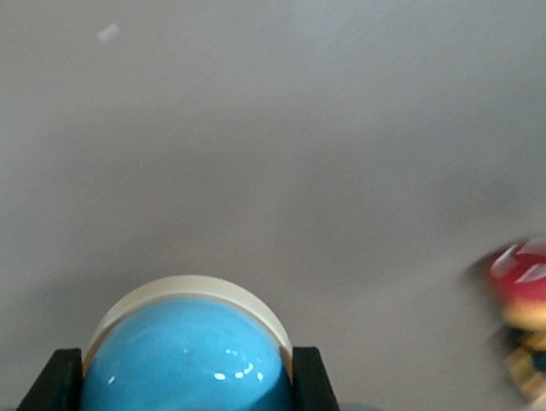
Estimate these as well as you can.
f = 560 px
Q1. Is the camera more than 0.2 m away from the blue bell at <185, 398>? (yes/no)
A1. no

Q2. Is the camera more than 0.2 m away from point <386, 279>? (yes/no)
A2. yes

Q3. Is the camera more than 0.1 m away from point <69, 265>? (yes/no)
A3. yes

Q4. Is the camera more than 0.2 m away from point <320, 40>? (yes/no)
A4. yes

